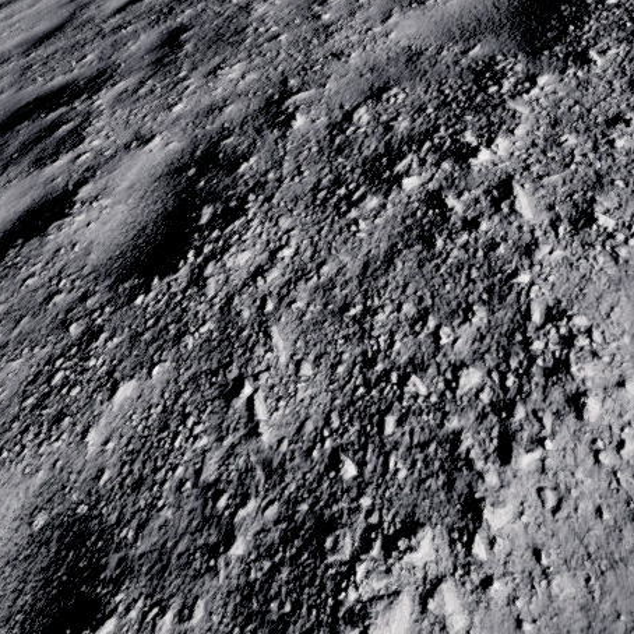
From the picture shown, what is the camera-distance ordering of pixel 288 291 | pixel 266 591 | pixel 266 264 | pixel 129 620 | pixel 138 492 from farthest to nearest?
pixel 266 264
pixel 288 291
pixel 138 492
pixel 129 620
pixel 266 591

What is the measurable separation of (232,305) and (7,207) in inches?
78.7

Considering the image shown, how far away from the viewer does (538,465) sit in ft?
3.37

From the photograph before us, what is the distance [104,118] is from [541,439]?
11.1 ft

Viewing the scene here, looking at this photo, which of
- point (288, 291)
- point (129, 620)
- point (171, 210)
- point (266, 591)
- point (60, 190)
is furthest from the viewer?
point (60, 190)

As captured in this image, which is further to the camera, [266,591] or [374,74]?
[374,74]

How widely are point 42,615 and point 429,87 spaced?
92.4 inches

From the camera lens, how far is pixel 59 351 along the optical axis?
6.13 feet

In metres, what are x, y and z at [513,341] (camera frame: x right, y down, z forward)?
(0.55, 0.06, 1.20)

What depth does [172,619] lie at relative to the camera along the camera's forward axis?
3.83 feet

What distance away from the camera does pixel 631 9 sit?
1831 mm

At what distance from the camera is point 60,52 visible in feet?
15.6

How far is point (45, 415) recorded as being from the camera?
5.57ft

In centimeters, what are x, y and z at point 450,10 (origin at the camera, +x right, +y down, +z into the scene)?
(80, -184, 241)

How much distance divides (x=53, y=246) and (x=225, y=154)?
0.95 metres

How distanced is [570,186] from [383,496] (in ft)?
3.81

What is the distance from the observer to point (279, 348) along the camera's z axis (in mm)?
1485

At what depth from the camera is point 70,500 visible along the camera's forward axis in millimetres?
1461

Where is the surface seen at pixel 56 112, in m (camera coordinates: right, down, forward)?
(-2.03, -1.63, 3.59)

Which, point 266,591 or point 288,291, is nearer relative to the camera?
point 266,591

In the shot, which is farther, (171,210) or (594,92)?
(171,210)

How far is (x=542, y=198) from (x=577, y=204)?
0.37 feet

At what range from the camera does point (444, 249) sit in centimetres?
146
